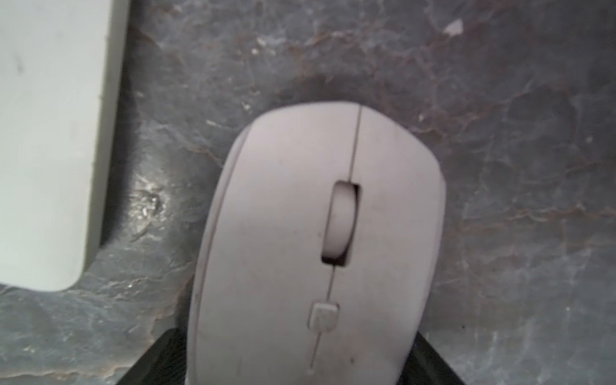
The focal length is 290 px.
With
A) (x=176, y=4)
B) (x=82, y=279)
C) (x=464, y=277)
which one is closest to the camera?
(x=176, y=4)

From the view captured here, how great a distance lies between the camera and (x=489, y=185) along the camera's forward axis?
0.302 feet

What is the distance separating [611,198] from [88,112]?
0.15 meters

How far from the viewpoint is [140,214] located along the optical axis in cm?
7.9

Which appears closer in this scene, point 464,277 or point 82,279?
point 82,279

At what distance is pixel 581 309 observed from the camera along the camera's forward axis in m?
0.12

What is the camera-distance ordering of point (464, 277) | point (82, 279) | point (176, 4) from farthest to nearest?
point (464, 277), point (82, 279), point (176, 4)

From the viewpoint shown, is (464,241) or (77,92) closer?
(77,92)

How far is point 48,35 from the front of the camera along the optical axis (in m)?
0.06

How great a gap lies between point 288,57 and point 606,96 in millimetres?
90

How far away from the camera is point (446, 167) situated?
0.288 ft

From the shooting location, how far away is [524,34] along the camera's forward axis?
77 mm

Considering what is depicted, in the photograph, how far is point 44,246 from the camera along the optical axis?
2.94 inches

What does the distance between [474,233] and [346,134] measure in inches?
2.42

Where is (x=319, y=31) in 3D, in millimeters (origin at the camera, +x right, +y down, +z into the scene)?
(2, -37, 69)

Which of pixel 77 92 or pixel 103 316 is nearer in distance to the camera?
pixel 77 92

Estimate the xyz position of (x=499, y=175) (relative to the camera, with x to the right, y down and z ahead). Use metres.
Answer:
(0.057, -0.005, 0.091)

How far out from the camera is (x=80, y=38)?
0.06 m

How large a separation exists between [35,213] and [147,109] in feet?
0.14

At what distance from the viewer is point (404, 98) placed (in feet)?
0.26

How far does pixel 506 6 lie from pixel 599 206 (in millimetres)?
70

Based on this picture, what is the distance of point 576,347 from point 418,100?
0.395 ft

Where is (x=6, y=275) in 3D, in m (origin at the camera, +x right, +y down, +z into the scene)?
(-0.085, 0.022, 0.073)
